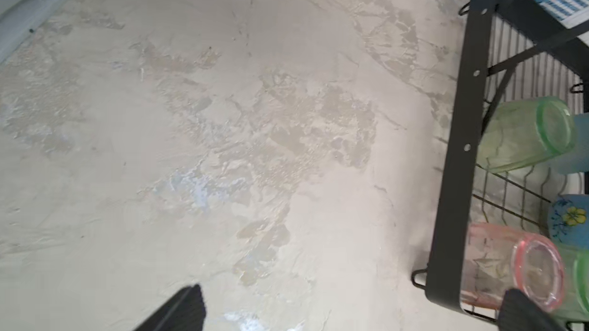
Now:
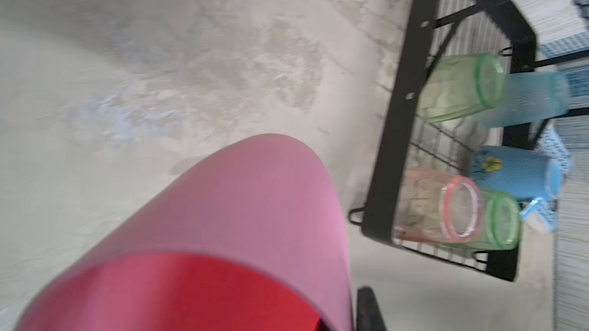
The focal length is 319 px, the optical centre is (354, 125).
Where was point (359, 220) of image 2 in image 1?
[423, 283]
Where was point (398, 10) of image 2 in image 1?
[449, 62]
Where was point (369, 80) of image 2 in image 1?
[424, 133]
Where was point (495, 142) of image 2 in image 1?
[577, 190]
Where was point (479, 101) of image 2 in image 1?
[546, 147]
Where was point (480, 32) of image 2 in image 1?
[543, 71]
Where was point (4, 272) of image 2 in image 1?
out of view
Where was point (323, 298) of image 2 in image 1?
moved
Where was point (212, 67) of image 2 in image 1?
[275, 136]
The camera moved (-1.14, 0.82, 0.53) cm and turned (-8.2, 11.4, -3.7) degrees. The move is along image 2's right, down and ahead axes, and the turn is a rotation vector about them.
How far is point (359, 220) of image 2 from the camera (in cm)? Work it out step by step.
Same point in image 1: (423, 283)
Lens distortion: small, but non-square pixels can throw off triangulation
Estimated depth ≈ 38.0 cm
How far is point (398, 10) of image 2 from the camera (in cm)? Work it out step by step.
Same point in image 1: (449, 62)
Lens distortion: small, but non-square pixels can throw off triangulation
Estimated depth ≈ 45.6 cm
